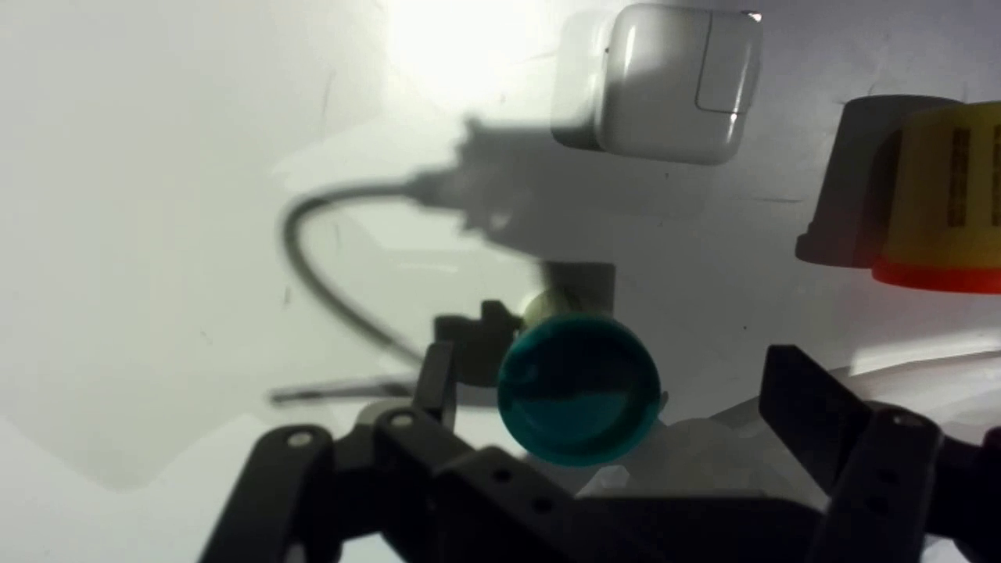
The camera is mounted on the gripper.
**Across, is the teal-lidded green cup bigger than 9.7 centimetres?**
no

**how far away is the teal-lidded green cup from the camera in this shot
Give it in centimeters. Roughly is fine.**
18

